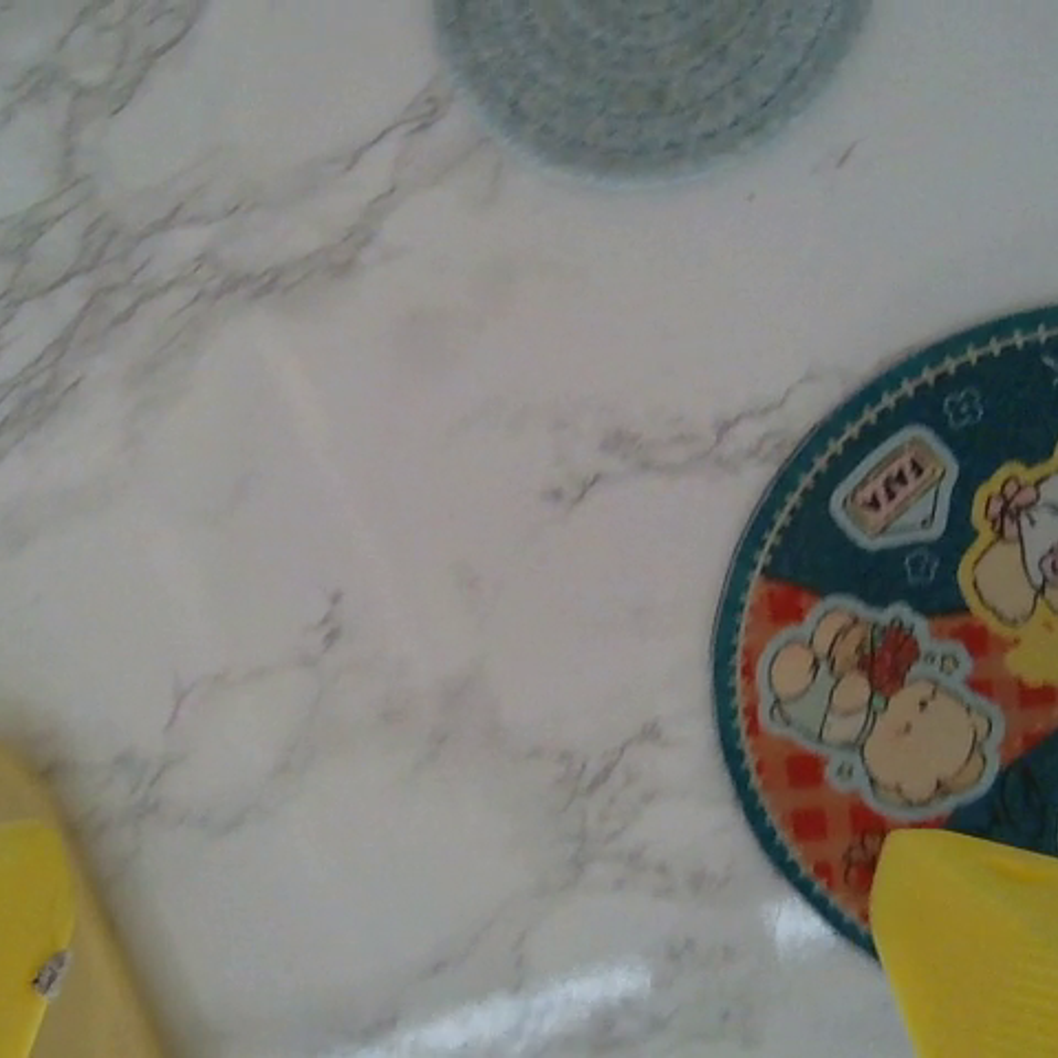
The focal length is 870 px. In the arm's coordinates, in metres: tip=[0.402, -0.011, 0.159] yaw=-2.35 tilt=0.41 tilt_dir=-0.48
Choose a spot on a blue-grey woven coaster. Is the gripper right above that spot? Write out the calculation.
Blue-grey woven coaster: pixel (616, 89)
Where the gripper would land: (541, 648)
Offset right in the image ≈ 0.018 m
Offset up in the image ≈ 0.143 m
Image right, in the arm's axes = (cos(yaw), sin(yaw)) = (cos(-2.35), sin(-2.35)) = (-0.703, -0.711)
Image up, in the arm's axes = (-sin(yaw), cos(yaw)) = (0.711, -0.703)
Move = offset right × image right + offset up × image up = 0.018 × (-0.703, -0.711) + 0.143 × (0.711, -0.703) = (0.089, -0.113) m
New position = tip + move = (0.402, -0.011) + (0.089, -0.113) = (0.491, -0.124) m
Distance to move = √(0.089² + (-0.113)²) = 0.144 m
Lined up (within 0.02 m)? 0.144 ≥ 0.02, so no
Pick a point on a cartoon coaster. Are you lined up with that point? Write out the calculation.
Cartoon coaster: pixel (944, 638)
Where the gripper would land: (541, 648)
Offset right in the image ≈ 0.102 m
Offset up in the image ≈ 0.005 m
Image right, in the arm's axes = (cos(yaw), sin(yaw)) = (cos(-2.35), sin(-2.35)) = (-0.703, -0.711)
Image up, in the arm's axes = (-sin(yaw), cos(yaw)) = (0.711, -0.703)
Move = offset right × image right + offset up × image up = 0.102 × (-0.703, -0.711) + 0.005 × (0.711, -0.703) = (-0.068, -0.076) m
New position = tip + move = (0.402, -0.011) + (-0.068, -0.076) = (0.334, -0.087) m
Distance to move = √((-0.068)² + (-0.076)²) = 0.102 m
Lined up (within 0.02 m)? 0.102 ≥ 0.02, so no
